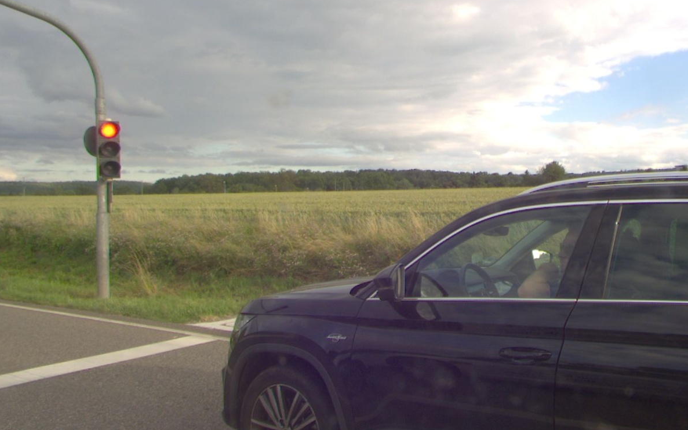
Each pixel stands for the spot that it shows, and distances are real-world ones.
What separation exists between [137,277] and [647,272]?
15.1 m

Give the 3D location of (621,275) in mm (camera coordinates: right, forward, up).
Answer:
(1121, 2174, -235)

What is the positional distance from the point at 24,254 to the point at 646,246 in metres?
22.6

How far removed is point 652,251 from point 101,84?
39.6 feet

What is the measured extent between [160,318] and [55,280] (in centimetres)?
795

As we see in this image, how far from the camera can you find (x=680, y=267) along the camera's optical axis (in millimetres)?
2027

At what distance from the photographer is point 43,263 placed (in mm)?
19912

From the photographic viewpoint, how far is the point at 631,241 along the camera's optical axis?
221 cm

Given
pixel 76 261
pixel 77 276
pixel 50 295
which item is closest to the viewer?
pixel 50 295

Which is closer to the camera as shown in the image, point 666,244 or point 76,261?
point 666,244

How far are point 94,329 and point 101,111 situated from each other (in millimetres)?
5402

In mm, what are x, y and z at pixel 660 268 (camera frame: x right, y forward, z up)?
(1258, 2120, -203)

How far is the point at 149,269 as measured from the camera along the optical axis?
16208mm

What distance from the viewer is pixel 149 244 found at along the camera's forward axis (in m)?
16.4

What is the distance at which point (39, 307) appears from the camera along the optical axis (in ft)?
35.0

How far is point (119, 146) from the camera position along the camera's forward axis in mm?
12083

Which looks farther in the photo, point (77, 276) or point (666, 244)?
point (77, 276)

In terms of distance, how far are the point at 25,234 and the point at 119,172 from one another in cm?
1247

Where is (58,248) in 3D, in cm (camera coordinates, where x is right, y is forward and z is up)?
(-930, 2021, -106)

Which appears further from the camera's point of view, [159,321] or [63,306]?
[63,306]

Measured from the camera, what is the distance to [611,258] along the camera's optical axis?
2.26m

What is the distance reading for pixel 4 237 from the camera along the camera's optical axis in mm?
22765

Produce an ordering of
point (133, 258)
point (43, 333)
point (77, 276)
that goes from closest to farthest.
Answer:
1. point (43, 333)
2. point (77, 276)
3. point (133, 258)
